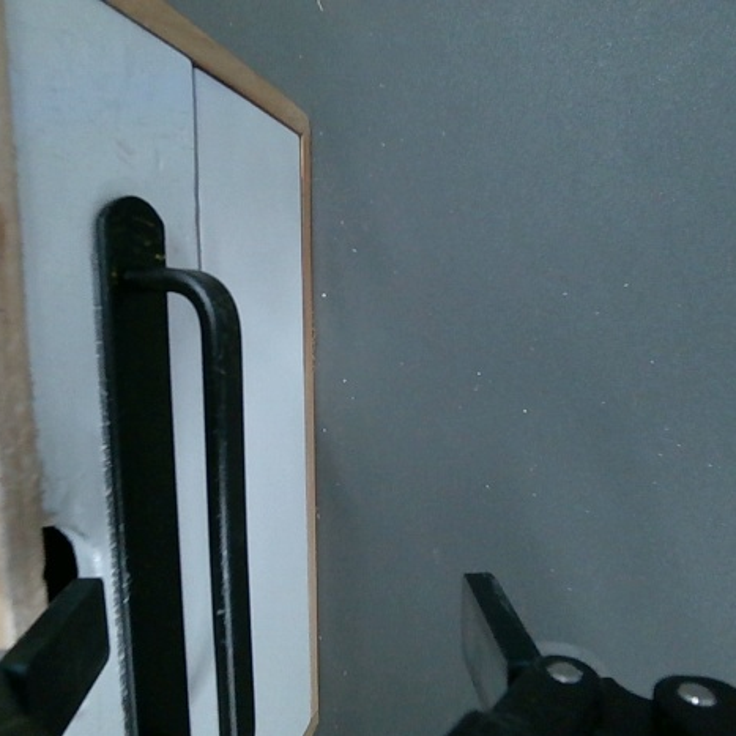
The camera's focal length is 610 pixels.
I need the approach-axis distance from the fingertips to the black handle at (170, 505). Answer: roughly 3.6cm
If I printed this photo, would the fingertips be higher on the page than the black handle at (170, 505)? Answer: no
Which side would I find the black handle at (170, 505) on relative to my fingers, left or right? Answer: left
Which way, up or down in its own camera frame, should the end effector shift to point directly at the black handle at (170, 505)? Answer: up
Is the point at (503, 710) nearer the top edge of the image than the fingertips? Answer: no
